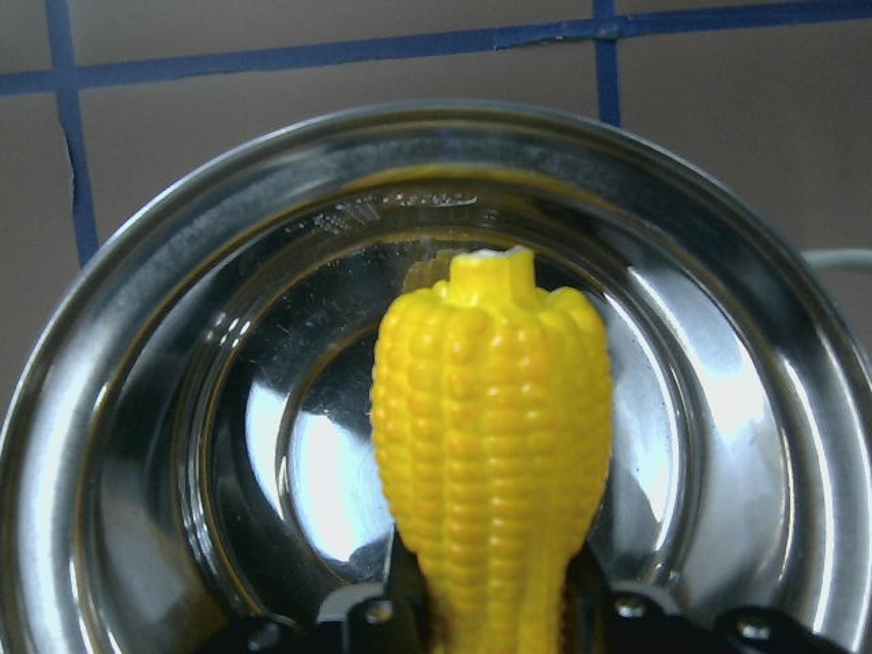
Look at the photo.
In the eye-in-hand camera, the up/down gap between the gripper's aim and the corn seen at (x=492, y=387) is 5.2cm up.
